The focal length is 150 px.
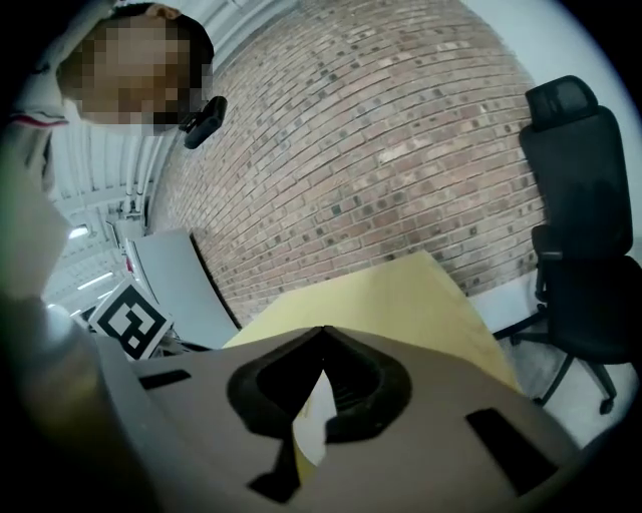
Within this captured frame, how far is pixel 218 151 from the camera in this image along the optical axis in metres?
0.802

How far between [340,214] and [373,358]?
0.652 m

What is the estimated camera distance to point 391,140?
49.2 centimetres

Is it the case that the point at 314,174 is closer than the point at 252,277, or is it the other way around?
the point at 314,174

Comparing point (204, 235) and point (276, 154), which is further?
point (204, 235)

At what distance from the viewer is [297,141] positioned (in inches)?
24.49

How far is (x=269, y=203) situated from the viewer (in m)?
0.787

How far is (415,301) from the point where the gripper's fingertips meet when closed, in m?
0.229

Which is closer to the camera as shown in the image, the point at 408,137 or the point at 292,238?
the point at 408,137

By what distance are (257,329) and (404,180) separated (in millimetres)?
760

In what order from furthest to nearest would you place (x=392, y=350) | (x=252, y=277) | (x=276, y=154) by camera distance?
(x=252, y=277)
(x=276, y=154)
(x=392, y=350)

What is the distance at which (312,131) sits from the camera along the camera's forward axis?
58.3 cm

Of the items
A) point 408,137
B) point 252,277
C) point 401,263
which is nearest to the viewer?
point 401,263

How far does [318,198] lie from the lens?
0.683 meters

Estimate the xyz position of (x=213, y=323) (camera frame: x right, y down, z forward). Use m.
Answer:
(-0.986, 0.630, 1.113)

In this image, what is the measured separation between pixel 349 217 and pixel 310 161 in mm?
320

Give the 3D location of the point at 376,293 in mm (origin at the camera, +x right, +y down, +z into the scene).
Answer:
(127, 95, 340)

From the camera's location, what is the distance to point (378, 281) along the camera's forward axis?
1.283ft

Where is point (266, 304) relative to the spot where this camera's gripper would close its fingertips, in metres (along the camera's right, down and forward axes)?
(-0.422, 0.333, 0.967)

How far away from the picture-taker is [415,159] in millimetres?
485

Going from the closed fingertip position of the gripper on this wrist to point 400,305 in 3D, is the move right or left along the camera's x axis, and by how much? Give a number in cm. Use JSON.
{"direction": "right", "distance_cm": 15.3}

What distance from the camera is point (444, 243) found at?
21.36 inches

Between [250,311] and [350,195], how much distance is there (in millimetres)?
1211

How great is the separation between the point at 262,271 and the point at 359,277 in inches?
28.55

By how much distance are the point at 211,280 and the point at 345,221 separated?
56.93 inches

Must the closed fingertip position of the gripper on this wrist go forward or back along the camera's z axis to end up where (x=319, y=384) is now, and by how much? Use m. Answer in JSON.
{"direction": "forward", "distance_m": 0.055}

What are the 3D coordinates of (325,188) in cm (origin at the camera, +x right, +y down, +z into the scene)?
(1.2, -29.3, 65.6)
